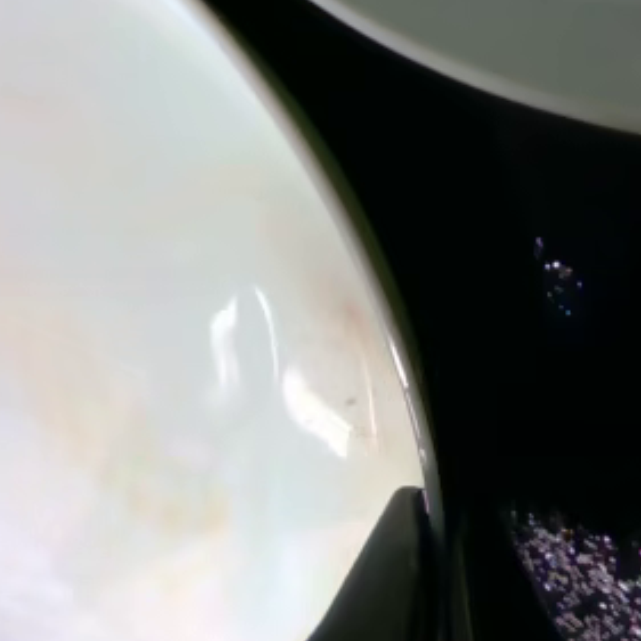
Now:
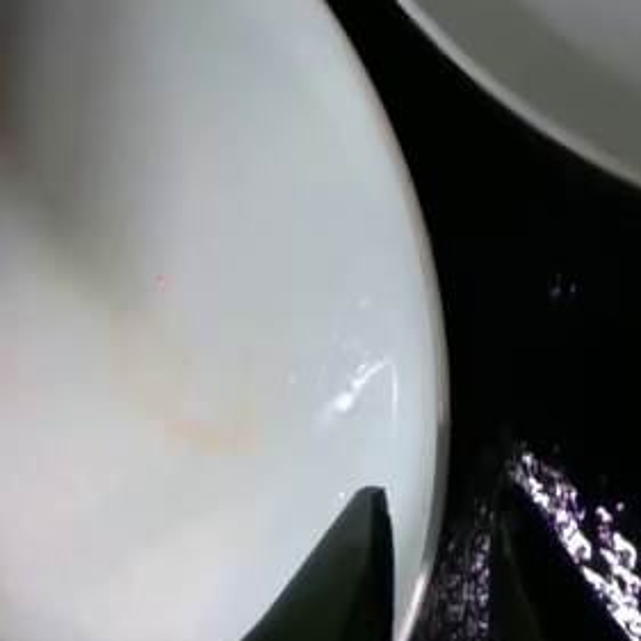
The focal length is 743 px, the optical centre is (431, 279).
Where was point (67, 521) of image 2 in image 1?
[89, 568]
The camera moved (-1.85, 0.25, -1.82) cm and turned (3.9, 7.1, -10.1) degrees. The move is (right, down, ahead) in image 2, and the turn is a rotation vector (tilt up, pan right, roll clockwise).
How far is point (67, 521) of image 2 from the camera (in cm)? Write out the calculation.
Match in image 1: (89, 568)
Lens distortion: small
Corrected for the turn = (89, 568) rotated by (-3.9, -7.1, 10.1) degrees = (-98, 571)
Parallax in x = -98 - 67 = -165 px
Pixels from centre = -98 - 431 = -529 px
Depth = (focal length × move right - pixels from centre × move ahead) / parallax = (743 × (-1.85) - (-529) × (-1.82)) / (-165) = (-1374.55 - 962.78) / (-165) = -2337.33 / (-165) = 14.2 cm
